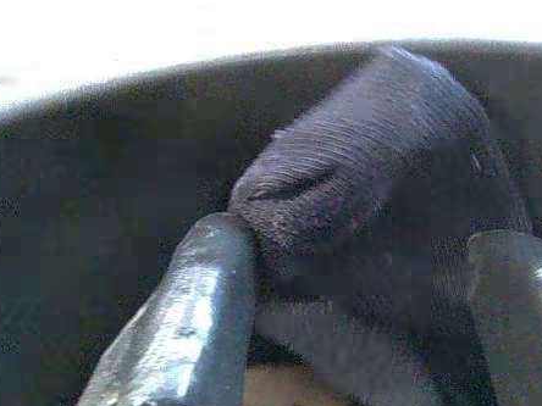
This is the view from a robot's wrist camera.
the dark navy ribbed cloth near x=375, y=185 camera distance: 3.5in
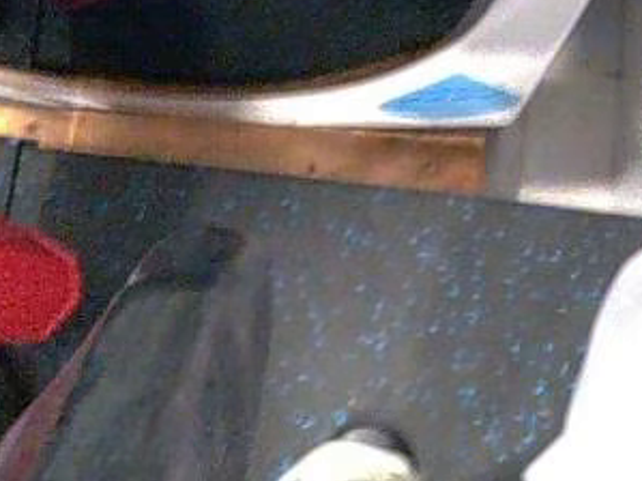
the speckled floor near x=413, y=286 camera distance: 24.6in
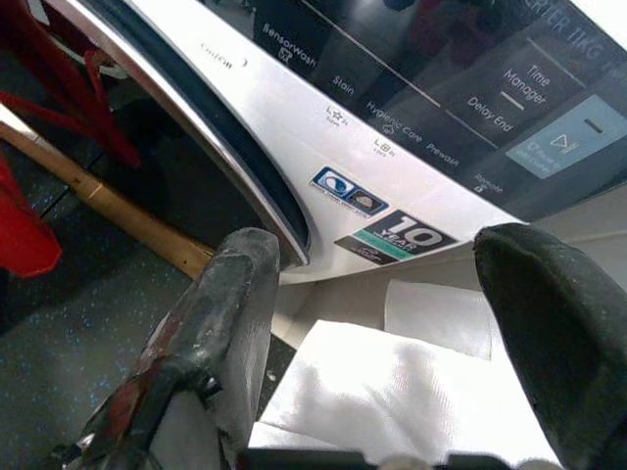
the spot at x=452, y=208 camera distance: 8.6in
